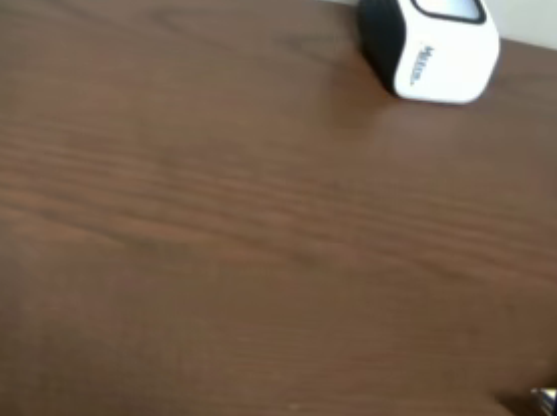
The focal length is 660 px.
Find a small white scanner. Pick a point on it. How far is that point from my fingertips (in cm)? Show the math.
Where the fingertips would meet: at (235, 387), depth ~ 9.5 cm
Small white scanner: at (427, 31), depth ~ 48.3 cm
Forward = object depth - fingertip depth = 48.3 - 9.5 = 38.8 cm
Right of the fingertips ~ 13.8 cm
Down from the fingertips ~ -12.7 cm
Distance = sqrt(forward**2 + right**2 + down**2) = sqrt(38.8**2 + 13.8**2 + (-12.7)**2) = 43.1 cm
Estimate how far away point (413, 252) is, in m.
0.376
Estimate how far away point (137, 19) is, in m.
0.498
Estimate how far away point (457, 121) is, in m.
0.510
